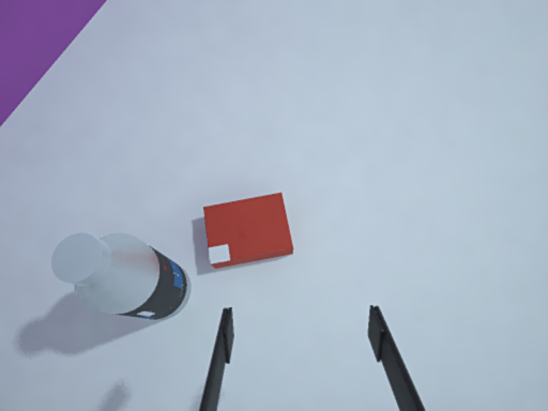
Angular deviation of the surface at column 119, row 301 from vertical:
27 deg
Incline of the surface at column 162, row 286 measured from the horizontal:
90 deg
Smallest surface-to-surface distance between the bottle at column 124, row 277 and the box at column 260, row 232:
2.7 cm
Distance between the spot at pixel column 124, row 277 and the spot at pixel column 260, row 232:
13.8 cm
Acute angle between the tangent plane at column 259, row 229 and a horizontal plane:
0 deg
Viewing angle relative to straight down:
21 deg
